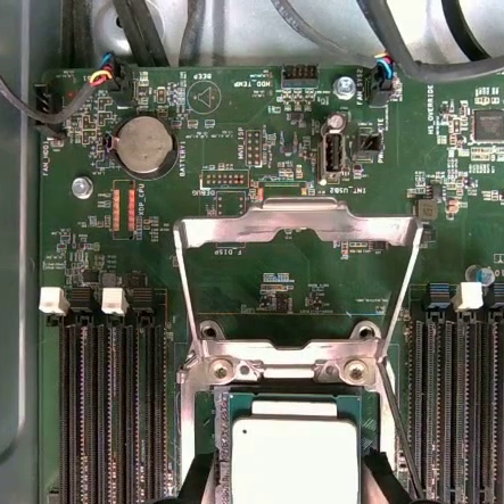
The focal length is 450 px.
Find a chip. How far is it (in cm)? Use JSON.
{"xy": [488, 122], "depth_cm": 15.9}
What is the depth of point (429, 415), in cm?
15.8
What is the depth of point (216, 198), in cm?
16.2
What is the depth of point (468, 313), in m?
0.148
